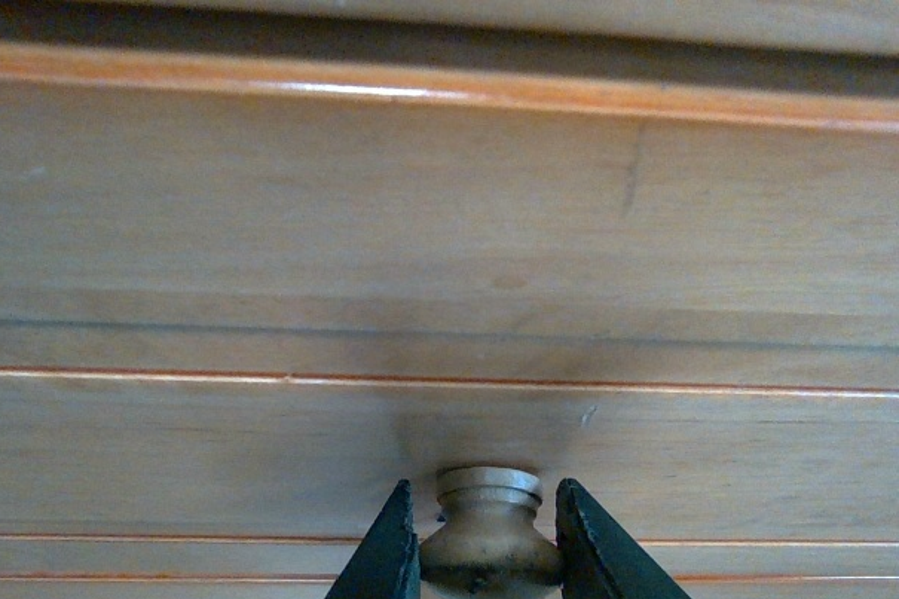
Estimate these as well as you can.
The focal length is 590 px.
sideways offset the round wooden knob vs gripper
(in centimetres)
0.2 centimetres right
